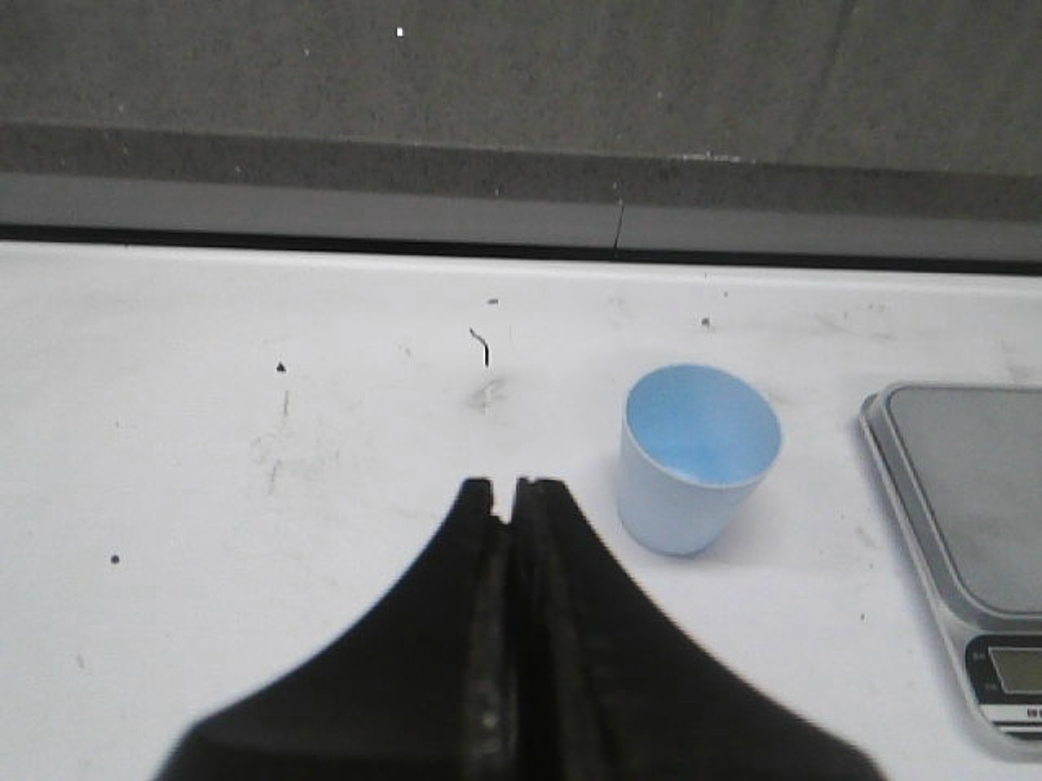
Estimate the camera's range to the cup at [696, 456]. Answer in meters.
0.449m
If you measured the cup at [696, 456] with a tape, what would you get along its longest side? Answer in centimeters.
10.0cm
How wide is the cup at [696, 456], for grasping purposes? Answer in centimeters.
7.0cm
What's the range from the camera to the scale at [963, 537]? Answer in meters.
0.399m
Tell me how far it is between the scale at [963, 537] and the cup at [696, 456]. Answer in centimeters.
13.5cm
